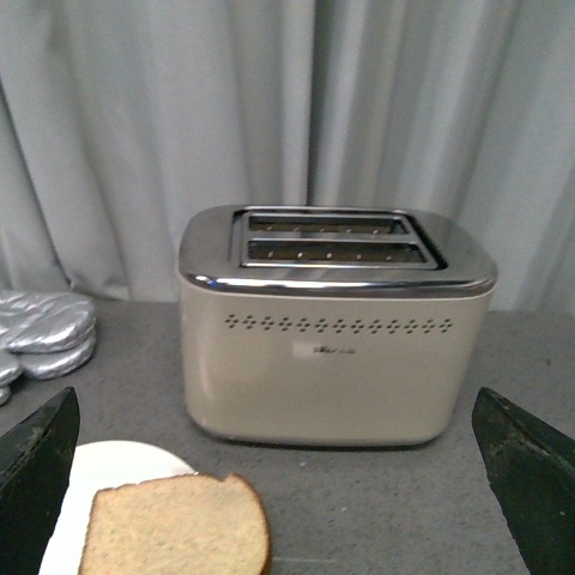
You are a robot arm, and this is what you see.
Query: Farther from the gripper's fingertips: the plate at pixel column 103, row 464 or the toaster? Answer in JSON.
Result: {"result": "plate"}
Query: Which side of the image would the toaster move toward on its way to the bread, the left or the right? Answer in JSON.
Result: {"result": "left"}
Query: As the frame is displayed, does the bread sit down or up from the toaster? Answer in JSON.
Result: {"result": "down"}
